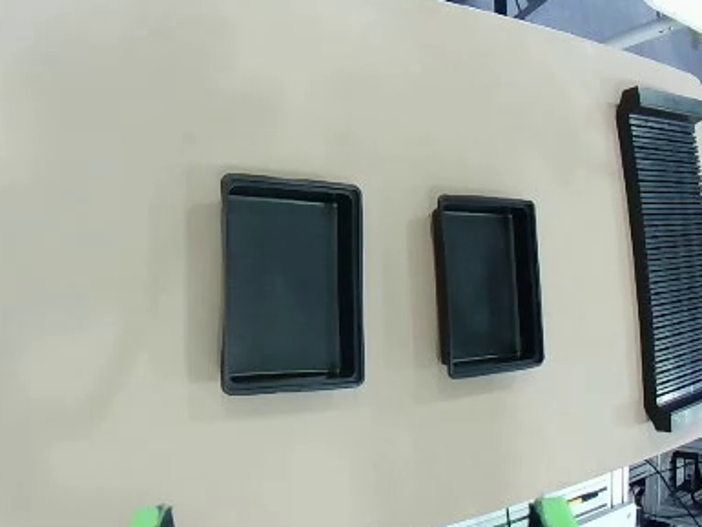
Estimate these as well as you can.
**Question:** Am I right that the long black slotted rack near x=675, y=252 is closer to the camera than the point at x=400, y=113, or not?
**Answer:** no

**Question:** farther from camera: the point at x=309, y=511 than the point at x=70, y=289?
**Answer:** yes

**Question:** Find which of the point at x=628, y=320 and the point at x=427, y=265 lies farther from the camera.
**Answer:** the point at x=628, y=320

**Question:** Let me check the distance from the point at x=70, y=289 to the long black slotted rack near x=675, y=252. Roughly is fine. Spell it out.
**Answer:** thirty-one inches

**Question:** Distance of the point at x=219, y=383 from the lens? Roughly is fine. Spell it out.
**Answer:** twenty-two inches

